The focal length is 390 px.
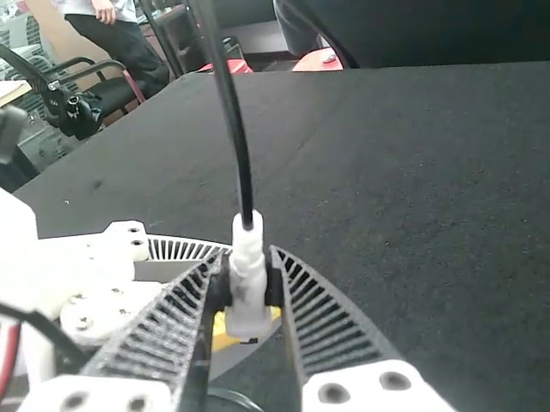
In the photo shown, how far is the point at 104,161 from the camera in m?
0.545

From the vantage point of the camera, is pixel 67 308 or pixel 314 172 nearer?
pixel 67 308

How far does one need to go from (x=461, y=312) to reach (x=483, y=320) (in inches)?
0.44

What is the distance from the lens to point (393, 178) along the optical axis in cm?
31.3

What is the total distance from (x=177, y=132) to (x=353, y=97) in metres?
0.243

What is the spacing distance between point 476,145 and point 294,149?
165 mm

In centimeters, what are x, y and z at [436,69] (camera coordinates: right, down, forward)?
(17.9, -14.0, 42.0)

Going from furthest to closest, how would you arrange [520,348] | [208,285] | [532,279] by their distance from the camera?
[532,279] > [520,348] > [208,285]

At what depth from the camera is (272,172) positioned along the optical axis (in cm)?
38.2

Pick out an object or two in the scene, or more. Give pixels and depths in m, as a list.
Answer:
- small white plug (245, 296): 0.121 m

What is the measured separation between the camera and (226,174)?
1.346 feet

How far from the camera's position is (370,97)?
1.397 feet

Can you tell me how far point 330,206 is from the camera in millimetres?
315

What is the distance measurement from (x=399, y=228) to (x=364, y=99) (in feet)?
0.661

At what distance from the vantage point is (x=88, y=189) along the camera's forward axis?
1.628ft

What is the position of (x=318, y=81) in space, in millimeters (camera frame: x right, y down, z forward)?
(62, -154, 503)

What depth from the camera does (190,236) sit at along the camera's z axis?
351mm

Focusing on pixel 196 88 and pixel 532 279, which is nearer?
pixel 532 279
